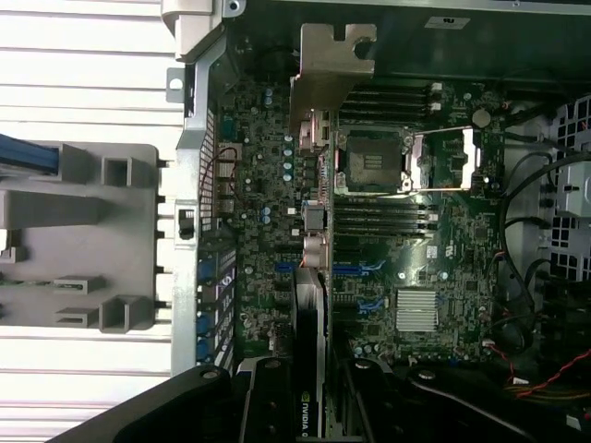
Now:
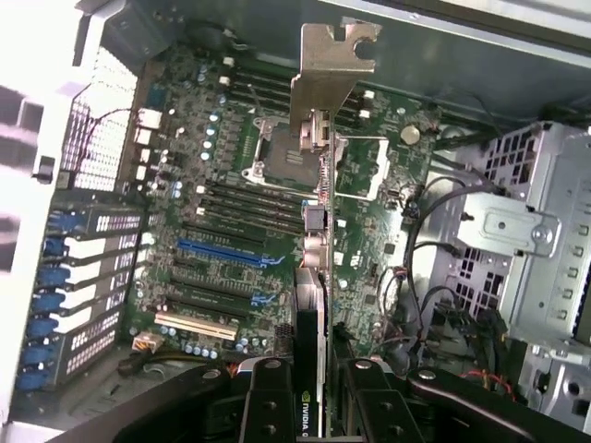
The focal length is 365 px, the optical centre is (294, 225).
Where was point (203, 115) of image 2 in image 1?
[276, 138]
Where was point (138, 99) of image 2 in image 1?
[215, 134]
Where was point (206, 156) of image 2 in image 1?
[288, 177]
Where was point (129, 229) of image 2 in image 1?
[231, 264]
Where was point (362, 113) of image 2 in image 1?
[434, 106]
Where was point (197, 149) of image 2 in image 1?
[276, 172]
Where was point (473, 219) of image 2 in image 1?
[578, 189]
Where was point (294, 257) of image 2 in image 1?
[390, 259]
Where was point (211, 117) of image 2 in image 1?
[286, 138]
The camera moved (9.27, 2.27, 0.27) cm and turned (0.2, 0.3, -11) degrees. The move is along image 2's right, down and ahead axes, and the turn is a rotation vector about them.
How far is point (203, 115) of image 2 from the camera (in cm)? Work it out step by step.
Same point in image 1: (276, 138)
Lens distortion: small
Without the rotation = (276, 138) rotated by (-0.2, -0.3, 11) degrees = (291, 137)
Shift in x = 291 - 203 = 88 px
Pixels from centre = 291 - 294 = -3 px
Depth = (focal length * move right - pixels from centre * move ahead) / shift = (365 * 9.27 - (-3) * 0.27) / 88 = (3383.55 - (-0.81)) / 88 = 3384.36 / 88 = 38.5 cm
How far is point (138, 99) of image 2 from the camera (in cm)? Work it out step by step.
Same point in image 1: (215, 134)
Lens distortion: small
Without the rotation = (215, 134) rotated by (-0.2, -0.3, 11) degrees = (232, 122)
Shift in x = 232 - 138 = 94 px
Pixels from centre = 232 - 294 = -62 px
Depth = (focal length * move right - pixels from centre * move ahead) / shift = (365 * 9.27 - (-62) * 0.27) / 94 = (3383.55 - (-16.74)) / 94 = 3400.29 / 94 = 36.2 cm
